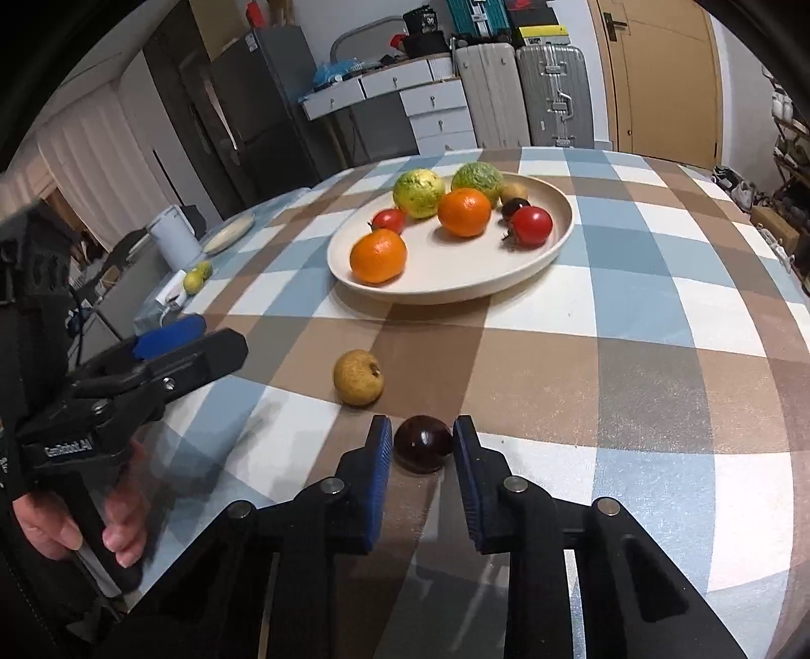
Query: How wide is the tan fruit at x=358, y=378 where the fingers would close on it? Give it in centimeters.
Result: It's about 2.9cm across.
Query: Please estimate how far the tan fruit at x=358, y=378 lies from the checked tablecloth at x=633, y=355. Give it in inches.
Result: That's roughly 6.6in.
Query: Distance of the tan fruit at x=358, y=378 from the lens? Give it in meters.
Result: 0.170m.
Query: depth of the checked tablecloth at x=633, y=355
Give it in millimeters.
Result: Estimated at 159mm.
